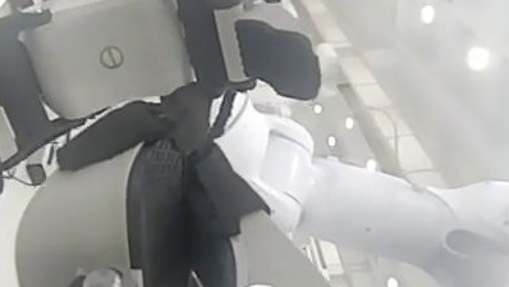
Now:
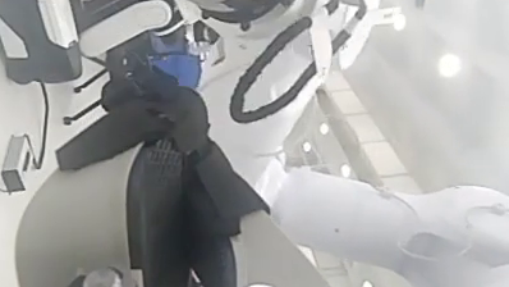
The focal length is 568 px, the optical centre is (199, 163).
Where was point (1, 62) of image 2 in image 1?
hidden
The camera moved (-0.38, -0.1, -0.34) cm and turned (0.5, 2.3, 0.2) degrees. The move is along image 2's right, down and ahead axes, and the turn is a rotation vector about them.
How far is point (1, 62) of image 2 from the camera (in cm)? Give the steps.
In image 1: hidden, so can't triangulate
Depth ≈ 252.8 cm
